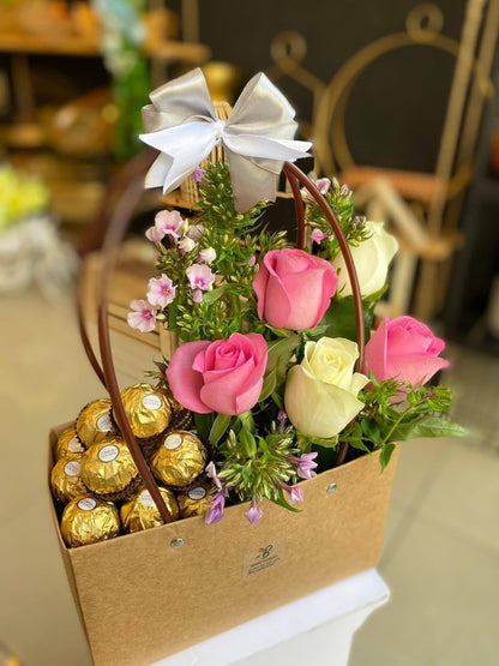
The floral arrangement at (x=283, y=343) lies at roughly 51.9 centimetres from the camera.
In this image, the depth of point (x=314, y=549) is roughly 58.0 centimetres.
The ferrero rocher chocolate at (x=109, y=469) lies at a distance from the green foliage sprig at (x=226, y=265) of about 13.9 centimetres.
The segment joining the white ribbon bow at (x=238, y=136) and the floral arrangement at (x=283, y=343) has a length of 12.4 centimetres.
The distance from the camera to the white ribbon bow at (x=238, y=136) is 47.8 centimetres.
